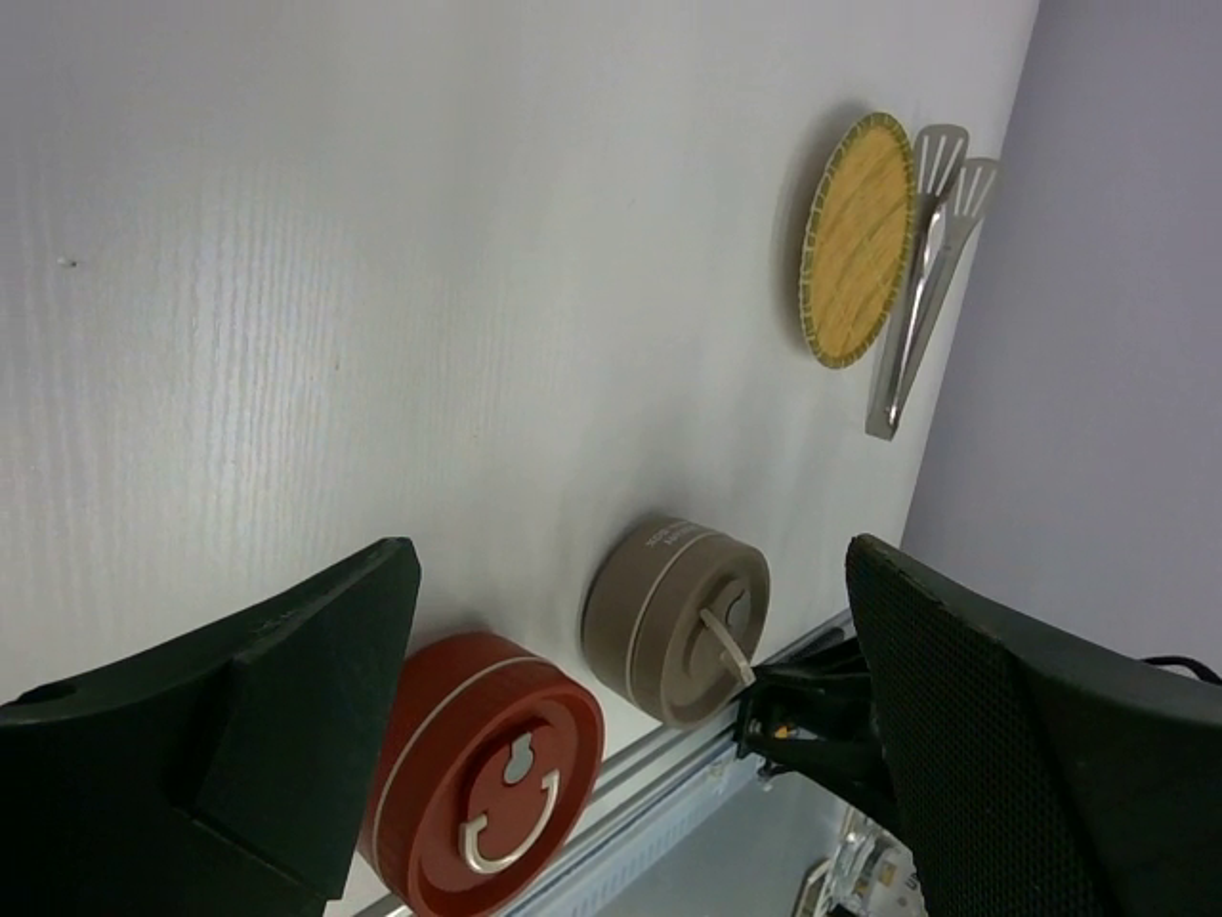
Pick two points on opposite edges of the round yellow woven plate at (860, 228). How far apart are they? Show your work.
Real span ≈ 17.7 cm
Edge pixels: (832, 367), (883, 112)
Span in pixels = √((883 − 832)² + (367 − 112)²) = 260 px
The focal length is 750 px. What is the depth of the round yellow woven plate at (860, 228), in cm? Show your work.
Depth = focal length × real span ÷ span in pixels = 750 × 17.7 ÷ 260 = 51.1 cm
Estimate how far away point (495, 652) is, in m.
0.337
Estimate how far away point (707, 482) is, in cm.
50.1
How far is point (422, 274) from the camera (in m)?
0.288
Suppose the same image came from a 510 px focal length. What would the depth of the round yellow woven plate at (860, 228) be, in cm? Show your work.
Depth = focal length × real span ÷ span in pixels = 510 × 17.7 ÷ 260 = 34.7 cm
